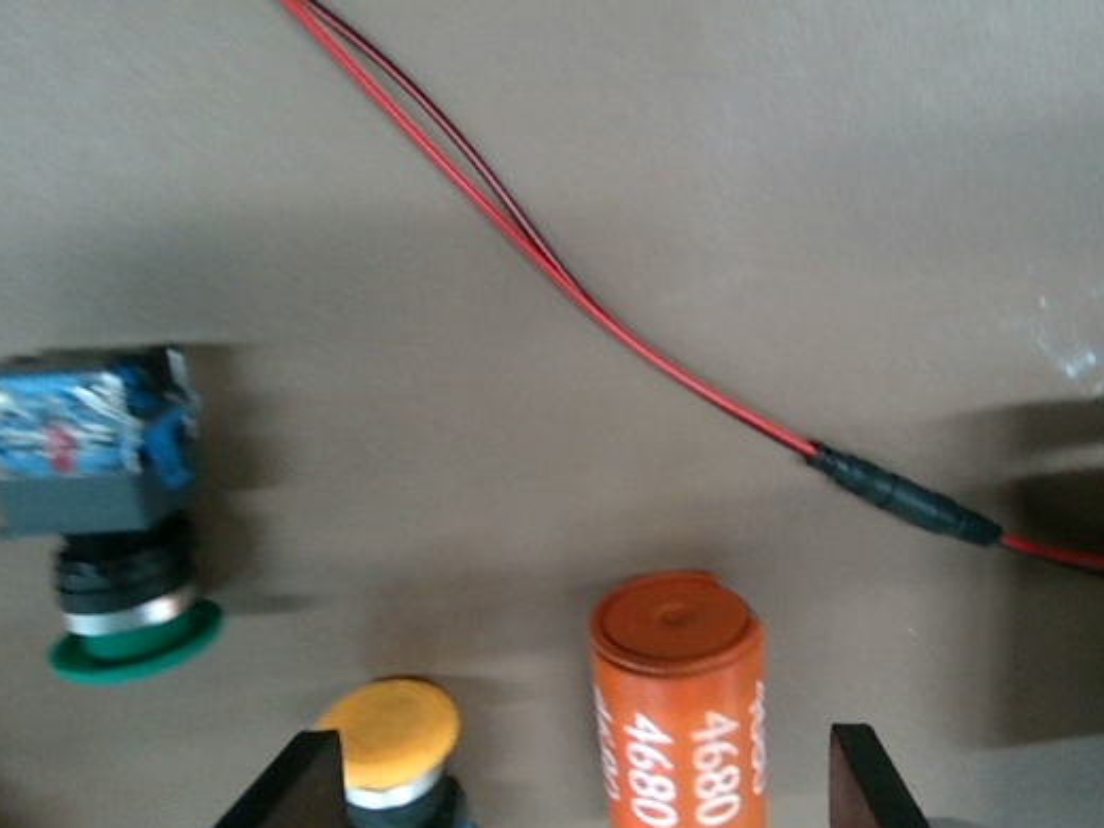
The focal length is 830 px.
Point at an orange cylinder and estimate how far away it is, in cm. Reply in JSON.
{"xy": [676, 646], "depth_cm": 20.4}
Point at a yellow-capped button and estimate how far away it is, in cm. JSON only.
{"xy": [398, 727], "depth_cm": 22.4}
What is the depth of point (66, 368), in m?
0.184
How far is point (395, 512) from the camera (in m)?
0.224
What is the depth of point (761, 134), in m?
0.195
